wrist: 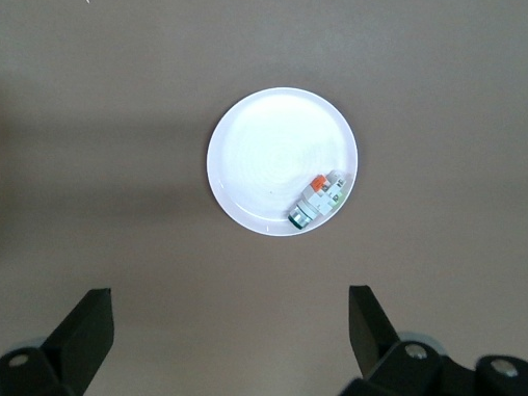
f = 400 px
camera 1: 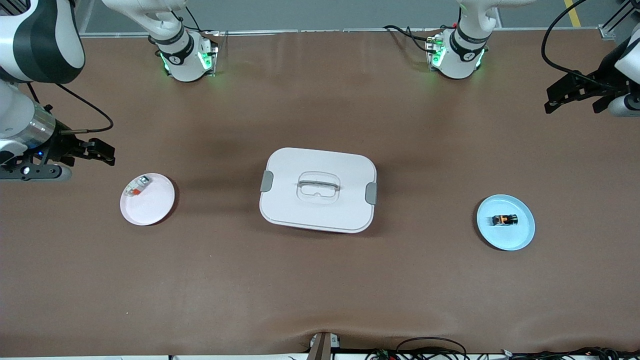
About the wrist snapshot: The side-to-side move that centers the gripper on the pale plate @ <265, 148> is 25 mm to the right.
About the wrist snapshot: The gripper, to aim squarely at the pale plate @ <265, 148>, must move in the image up.
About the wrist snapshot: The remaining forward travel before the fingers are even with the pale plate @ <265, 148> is 340 mm.
